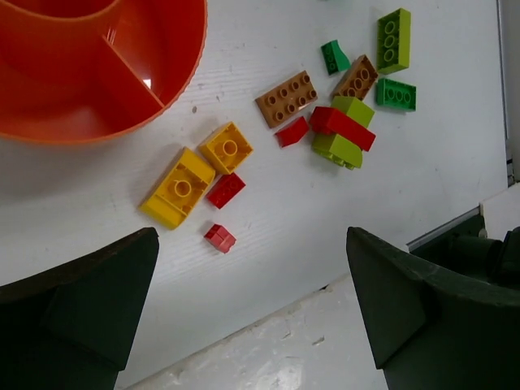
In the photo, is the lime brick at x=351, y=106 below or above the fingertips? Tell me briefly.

In the photo, the lime brick at x=351, y=106 is above the fingertips.

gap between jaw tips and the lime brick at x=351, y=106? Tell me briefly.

The separation between the fingertips and the lime brick at x=351, y=106 measures 0.211 m.

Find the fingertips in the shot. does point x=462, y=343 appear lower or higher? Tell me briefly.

Point x=462, y=343 is lower in the shot.

